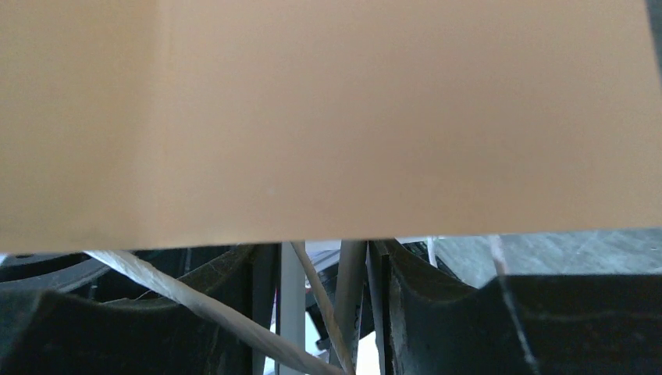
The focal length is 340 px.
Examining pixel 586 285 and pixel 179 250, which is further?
pixel 179 250

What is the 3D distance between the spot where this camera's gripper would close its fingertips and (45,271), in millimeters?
131

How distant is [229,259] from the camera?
0.101 metres

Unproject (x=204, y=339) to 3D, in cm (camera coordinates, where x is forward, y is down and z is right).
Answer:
(6.0, 2.7, -2.3)

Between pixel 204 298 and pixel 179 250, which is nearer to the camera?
pixel 204 298

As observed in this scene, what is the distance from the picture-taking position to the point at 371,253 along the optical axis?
0.109m

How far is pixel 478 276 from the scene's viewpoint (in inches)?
12.69

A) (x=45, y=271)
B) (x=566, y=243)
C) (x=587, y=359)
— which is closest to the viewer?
(x=587, y=359)

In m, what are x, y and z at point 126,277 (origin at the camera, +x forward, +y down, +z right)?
(0.166, 0.045, -0.104)

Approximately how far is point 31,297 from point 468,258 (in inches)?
13.31

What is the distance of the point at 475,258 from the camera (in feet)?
1.034

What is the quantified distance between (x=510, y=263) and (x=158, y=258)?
0.250m

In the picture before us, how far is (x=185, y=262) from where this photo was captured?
18.1 centimetres

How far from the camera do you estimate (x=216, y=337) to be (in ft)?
0.214

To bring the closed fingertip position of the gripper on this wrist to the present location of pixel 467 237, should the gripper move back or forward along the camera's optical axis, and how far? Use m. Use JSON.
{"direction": "forward", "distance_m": 0.162}

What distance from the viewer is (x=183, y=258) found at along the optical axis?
0.181m

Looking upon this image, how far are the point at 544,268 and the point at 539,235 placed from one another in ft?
0.089

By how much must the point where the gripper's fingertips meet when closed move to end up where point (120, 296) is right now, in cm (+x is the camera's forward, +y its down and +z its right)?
(1.7, 3.6, -10.2)

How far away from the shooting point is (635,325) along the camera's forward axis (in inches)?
1.22

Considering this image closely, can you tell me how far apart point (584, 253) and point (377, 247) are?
0.524 ft

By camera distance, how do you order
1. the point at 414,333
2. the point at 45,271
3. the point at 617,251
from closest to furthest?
the point at 414,333 < the point at 45,271 < the point at 617,251

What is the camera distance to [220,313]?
0.067 metres

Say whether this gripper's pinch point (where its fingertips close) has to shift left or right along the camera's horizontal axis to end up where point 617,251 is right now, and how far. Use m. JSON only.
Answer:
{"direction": "right", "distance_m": 0.152}

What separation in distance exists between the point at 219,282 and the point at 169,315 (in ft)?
0.110

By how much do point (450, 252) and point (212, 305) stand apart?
12.91 inches

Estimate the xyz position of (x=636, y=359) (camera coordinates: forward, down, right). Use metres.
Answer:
(0.029, 0.015, 0.026)

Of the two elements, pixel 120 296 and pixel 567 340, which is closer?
pixel 567 340
